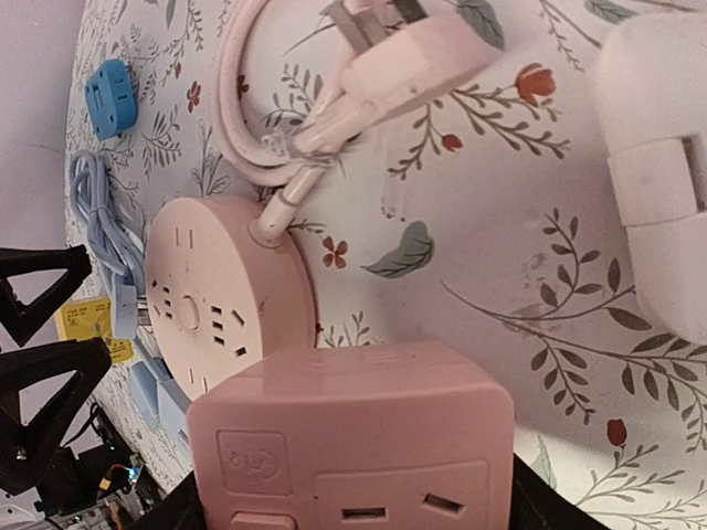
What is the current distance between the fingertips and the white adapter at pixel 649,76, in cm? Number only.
11.0
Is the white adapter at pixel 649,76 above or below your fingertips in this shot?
above
